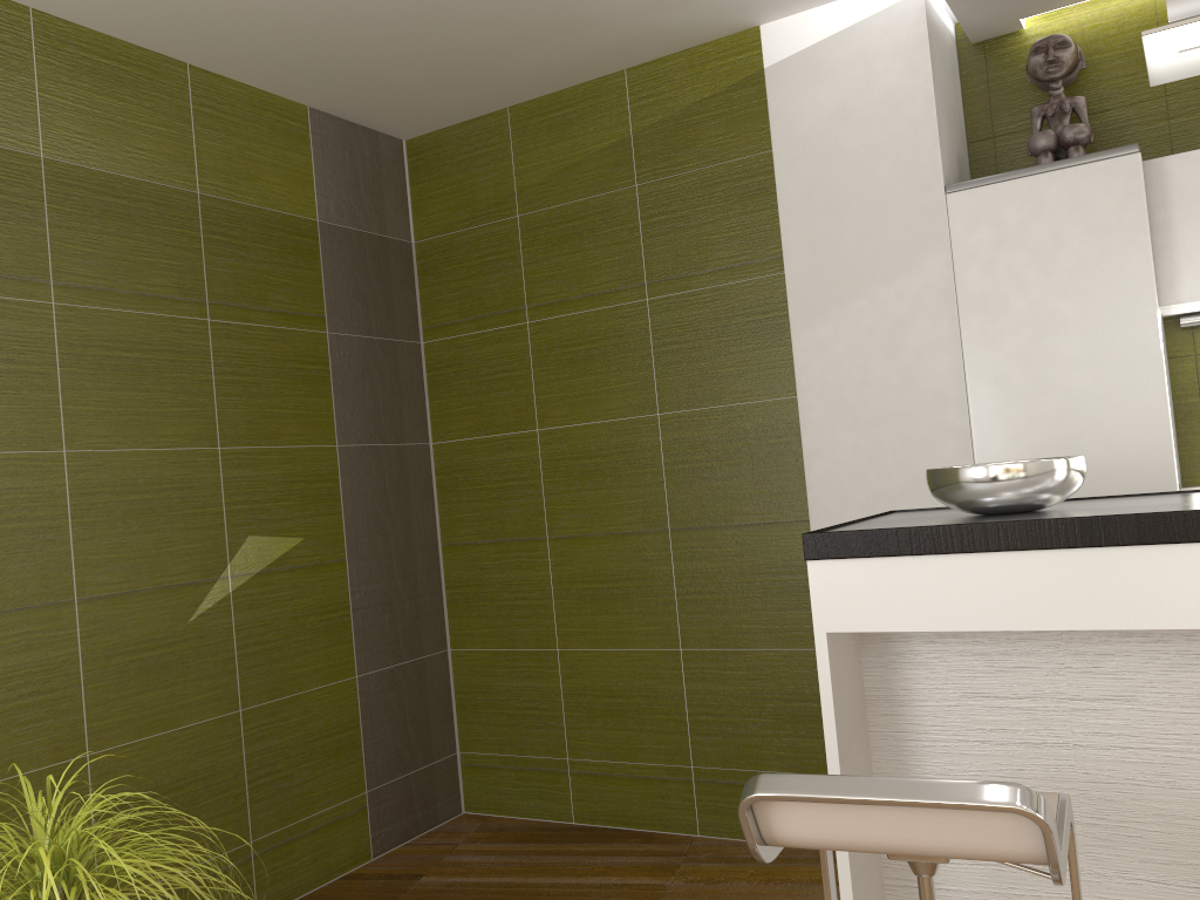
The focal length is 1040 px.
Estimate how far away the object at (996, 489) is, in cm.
216.9
